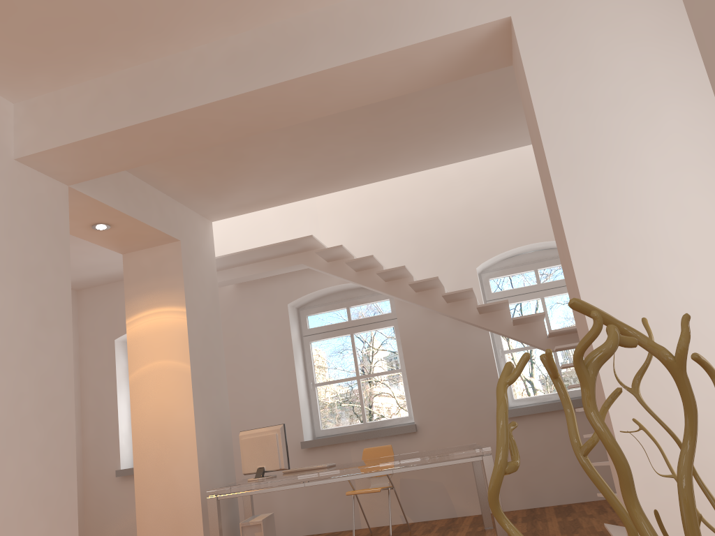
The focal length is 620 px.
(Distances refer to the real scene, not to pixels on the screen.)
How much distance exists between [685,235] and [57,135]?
11.9 feet

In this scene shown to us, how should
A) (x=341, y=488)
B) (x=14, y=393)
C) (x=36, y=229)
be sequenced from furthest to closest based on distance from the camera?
(x=341, y=488) → (x=36, y=229) → (x=14, y=393)

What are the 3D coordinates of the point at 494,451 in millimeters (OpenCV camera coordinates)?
(1446, 1948, 6558)

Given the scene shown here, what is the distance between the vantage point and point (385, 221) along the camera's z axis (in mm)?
7428

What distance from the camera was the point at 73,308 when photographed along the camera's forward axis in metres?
8.20

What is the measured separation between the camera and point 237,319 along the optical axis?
25.1 feet

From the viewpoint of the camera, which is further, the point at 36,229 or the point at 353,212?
the point at 353,212

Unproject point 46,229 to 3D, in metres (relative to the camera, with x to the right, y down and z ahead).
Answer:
(-2.07, -0.26, 4.12)

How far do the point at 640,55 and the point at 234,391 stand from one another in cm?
584

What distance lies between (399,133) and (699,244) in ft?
9.66

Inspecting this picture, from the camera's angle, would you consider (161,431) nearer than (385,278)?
Yes

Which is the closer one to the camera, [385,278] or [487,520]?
[487,520]

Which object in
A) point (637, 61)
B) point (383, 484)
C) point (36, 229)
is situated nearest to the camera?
point (637, 61)

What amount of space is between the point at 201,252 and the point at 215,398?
4.80ft

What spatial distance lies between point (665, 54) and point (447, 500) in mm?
5021

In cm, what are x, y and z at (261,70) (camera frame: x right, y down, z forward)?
(-56, -116, 362)

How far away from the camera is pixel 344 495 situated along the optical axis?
6.86m

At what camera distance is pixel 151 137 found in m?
3.95

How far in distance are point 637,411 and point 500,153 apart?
4951 millimetres

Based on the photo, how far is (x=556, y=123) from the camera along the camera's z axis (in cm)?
310

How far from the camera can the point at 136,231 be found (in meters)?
5.47

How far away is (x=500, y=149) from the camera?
591 cm

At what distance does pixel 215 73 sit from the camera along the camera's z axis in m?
3.70
